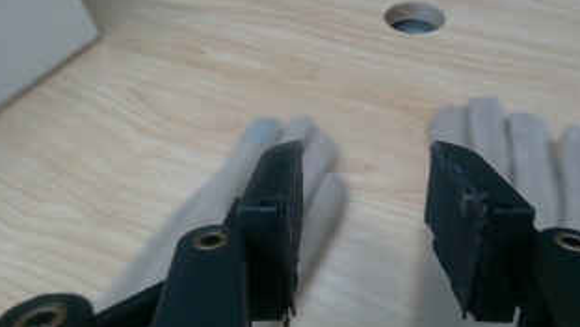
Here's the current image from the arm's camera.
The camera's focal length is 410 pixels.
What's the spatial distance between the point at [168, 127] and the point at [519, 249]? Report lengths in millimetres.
242 mm
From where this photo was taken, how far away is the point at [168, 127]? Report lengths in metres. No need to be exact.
0.27 m
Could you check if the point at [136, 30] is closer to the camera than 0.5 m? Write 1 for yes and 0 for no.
1
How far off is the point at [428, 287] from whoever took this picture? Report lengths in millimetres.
183 mm
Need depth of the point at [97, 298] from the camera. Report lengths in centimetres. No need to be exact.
20 cm
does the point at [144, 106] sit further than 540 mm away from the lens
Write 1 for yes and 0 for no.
0
